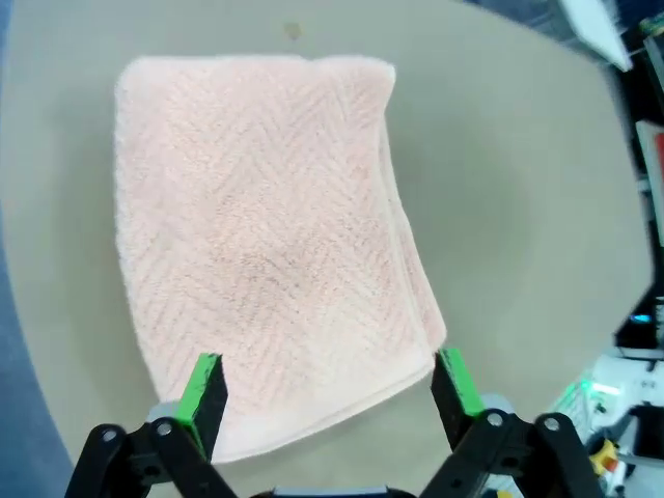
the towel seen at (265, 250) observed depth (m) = 0.249
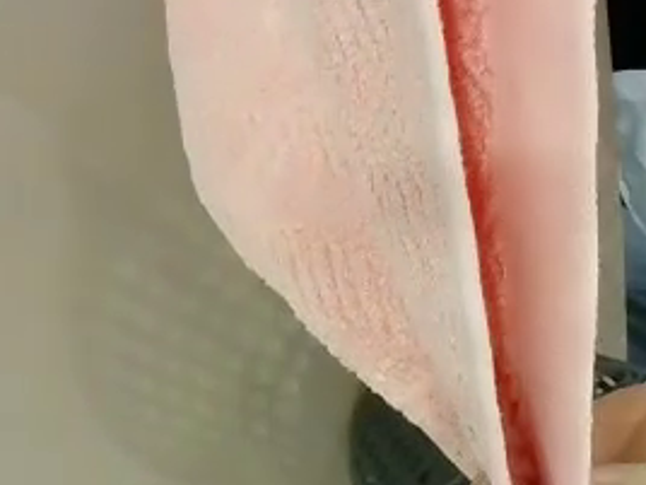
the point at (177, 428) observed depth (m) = 0.620
